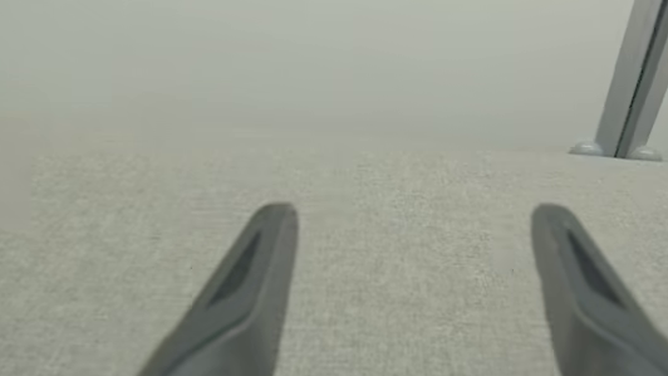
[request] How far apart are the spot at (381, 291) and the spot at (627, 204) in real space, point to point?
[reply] 16.5 centimetres
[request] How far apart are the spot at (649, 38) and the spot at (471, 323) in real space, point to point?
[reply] 51.8 centimetres
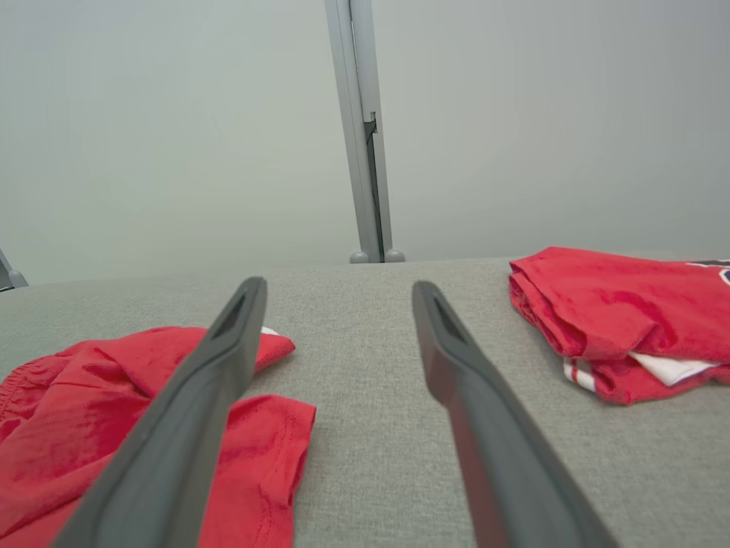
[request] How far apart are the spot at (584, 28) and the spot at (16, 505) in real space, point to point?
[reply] 75.9 centimetres
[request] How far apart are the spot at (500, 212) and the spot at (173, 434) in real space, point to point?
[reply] 69.2 centimetres
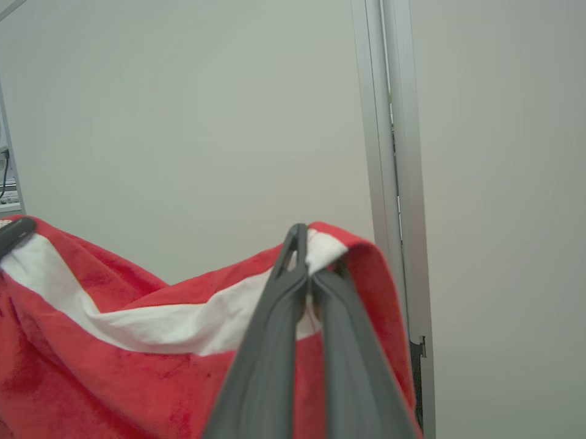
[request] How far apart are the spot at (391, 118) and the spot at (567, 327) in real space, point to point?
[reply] 35.1 centimetres
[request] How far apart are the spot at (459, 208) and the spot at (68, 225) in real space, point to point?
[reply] 86.5 centimetres
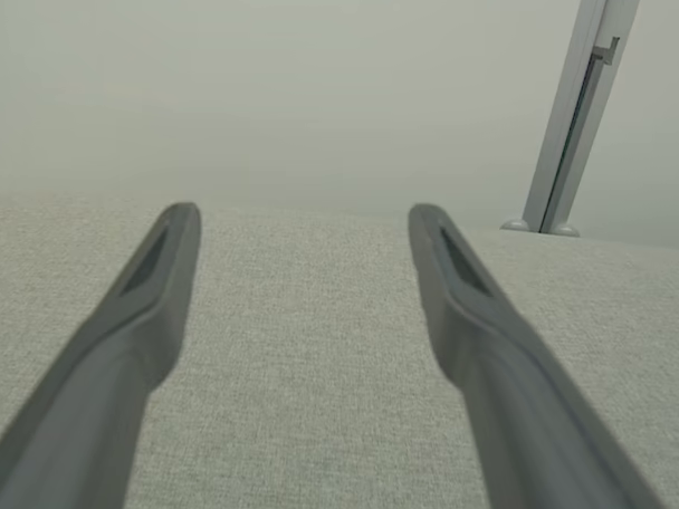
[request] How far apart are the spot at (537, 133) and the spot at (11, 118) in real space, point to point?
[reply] 74.5 centimetres
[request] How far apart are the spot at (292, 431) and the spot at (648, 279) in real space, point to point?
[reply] 31.0 centimetres
